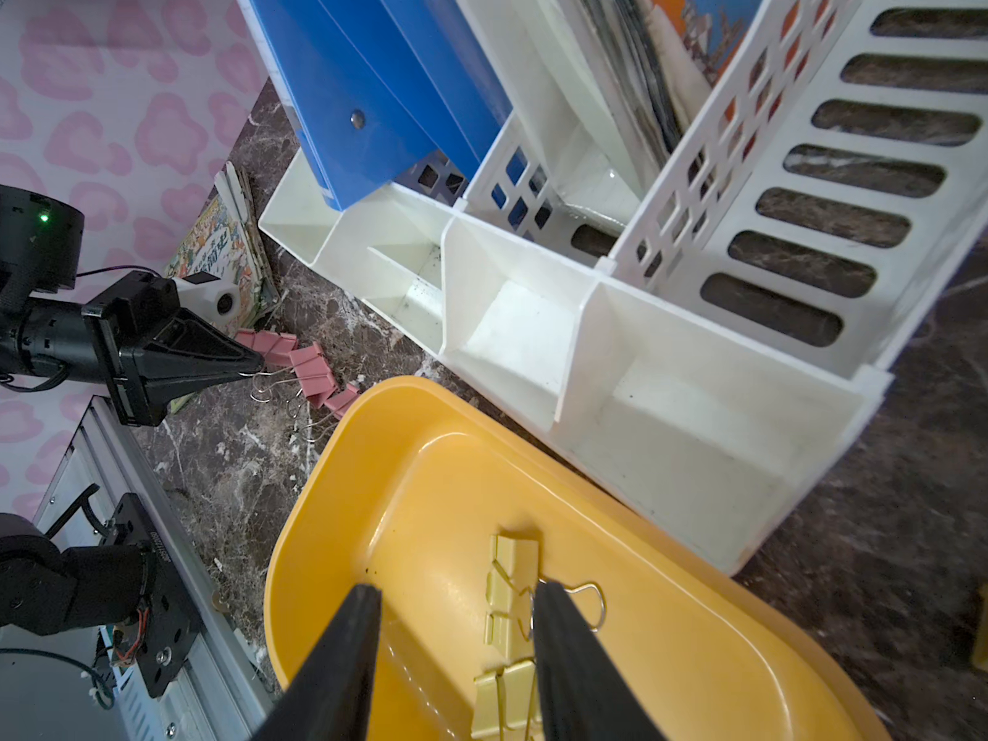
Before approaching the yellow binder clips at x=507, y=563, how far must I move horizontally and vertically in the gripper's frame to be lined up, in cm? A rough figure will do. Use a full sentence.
The gripper should go 3 cm to the right and 9 cm down.
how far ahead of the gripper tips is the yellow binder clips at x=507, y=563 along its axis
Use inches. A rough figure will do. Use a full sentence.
Along the tool axis, the yellow binder clips at x=507, y=563 sits beyond the tool tip by 4 in.
